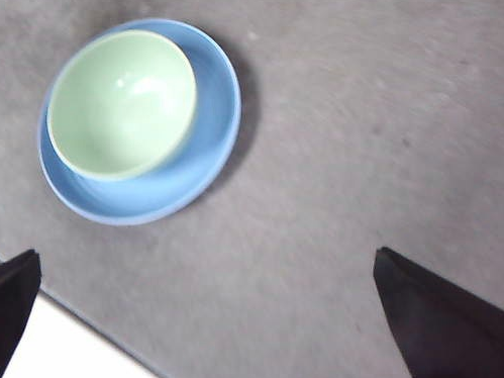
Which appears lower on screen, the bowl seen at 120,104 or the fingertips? In the photo, the fingertips appear lower than the bowl seen at 120,104.
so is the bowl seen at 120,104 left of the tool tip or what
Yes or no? yes
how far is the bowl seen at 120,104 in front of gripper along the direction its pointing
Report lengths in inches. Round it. The along-axis distance from the fingertips to the bowl seen at 120,104 works out to 13 in.
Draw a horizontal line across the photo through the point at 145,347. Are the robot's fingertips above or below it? In the photo, the robot's fingertips are above the point at 145,347.
